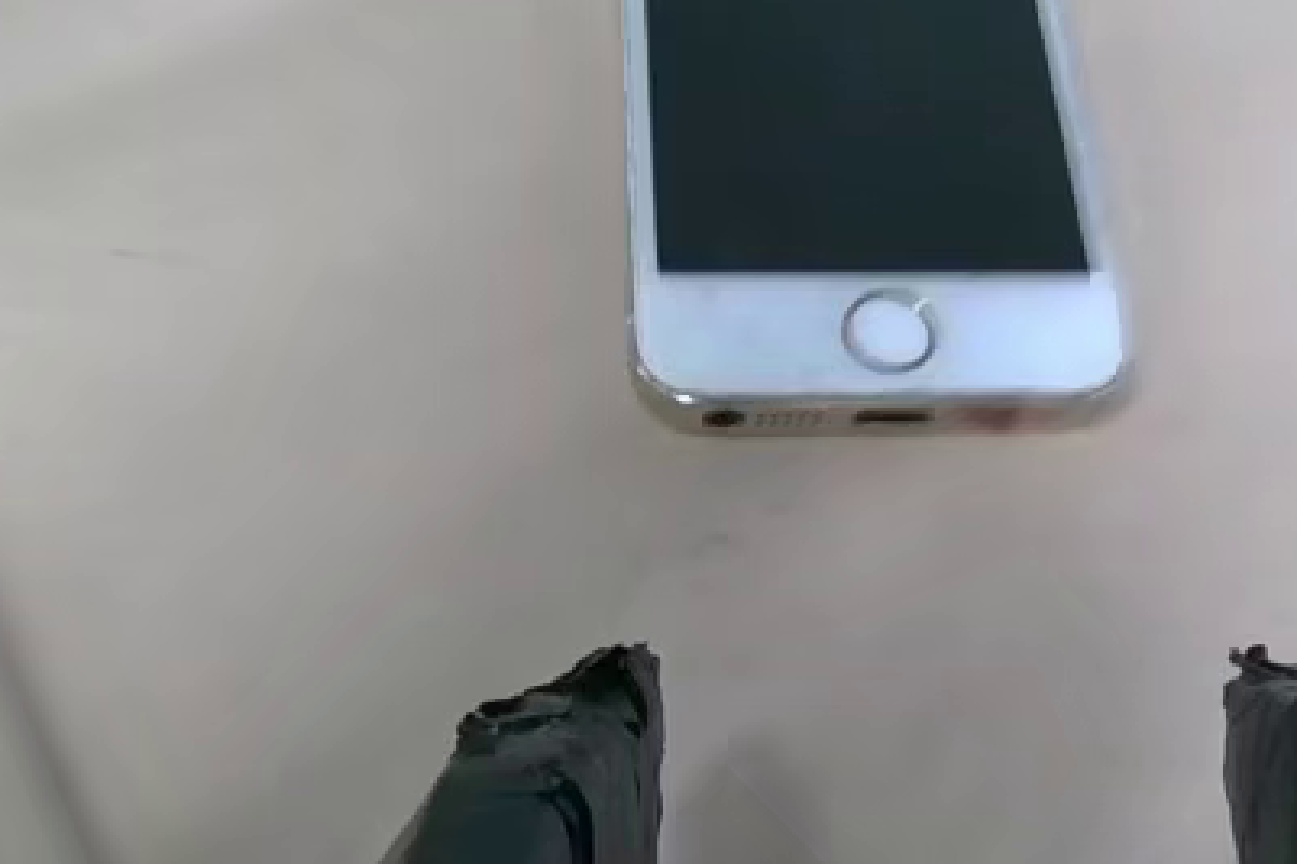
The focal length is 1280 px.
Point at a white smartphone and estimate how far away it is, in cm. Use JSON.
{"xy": [871, 250], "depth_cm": 13.9}
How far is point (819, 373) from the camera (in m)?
0.133
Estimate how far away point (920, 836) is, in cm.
11.6
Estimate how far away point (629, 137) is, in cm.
14.2
